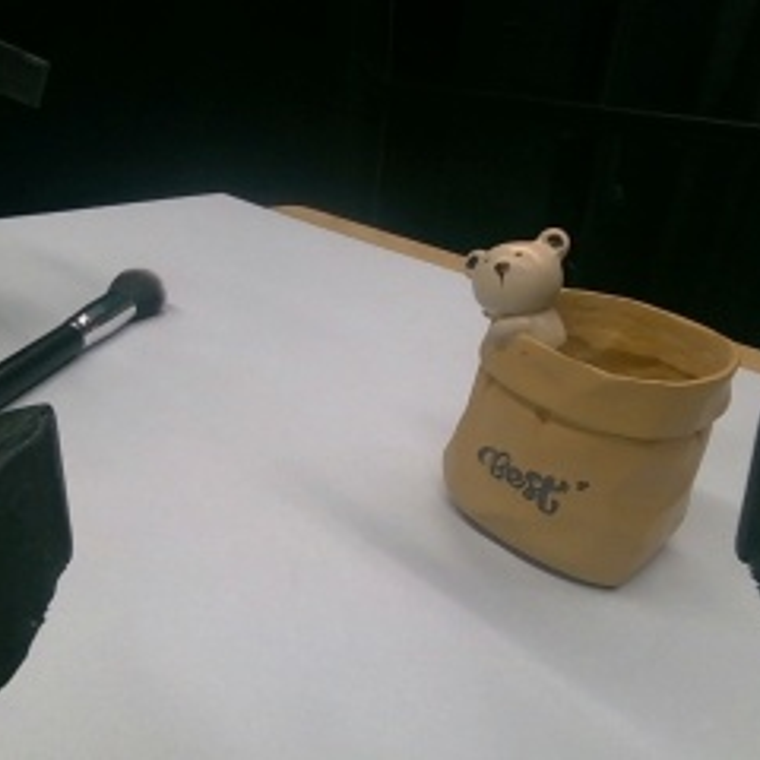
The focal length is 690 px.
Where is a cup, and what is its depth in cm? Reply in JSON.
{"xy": [587, 454], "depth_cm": 20.5}
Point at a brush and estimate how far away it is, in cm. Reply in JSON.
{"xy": [55, 359], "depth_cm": 33.5}
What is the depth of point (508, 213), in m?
1.64
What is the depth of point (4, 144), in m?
1.15
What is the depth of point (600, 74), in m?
1.62
